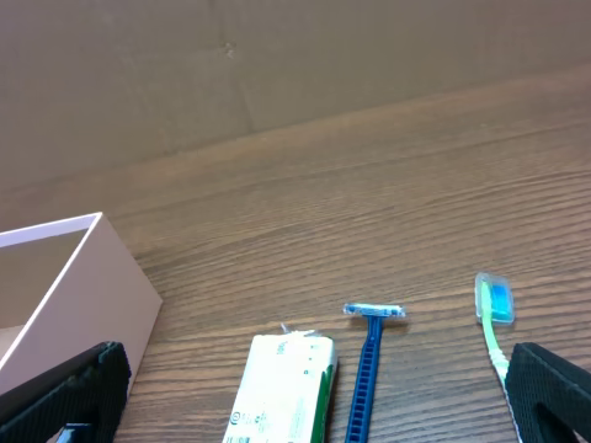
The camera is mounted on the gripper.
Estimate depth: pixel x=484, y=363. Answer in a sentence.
The distance from the camera to pixel x=484, y=363 comes out to 9.7 inches.
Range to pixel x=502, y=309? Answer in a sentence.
In this image, the depth of pixel x=502, y=309 is roughly 10.3 inches.
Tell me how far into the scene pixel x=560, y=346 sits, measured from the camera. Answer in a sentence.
The distance from the camera to pixel x=560, y=346 comes out to 9.5 inches.
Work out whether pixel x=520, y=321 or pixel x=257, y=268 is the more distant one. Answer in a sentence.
Looking at pixel x=520, y=321 and pixel x=257, y=268, the one further back is pixel x=257, y=268.
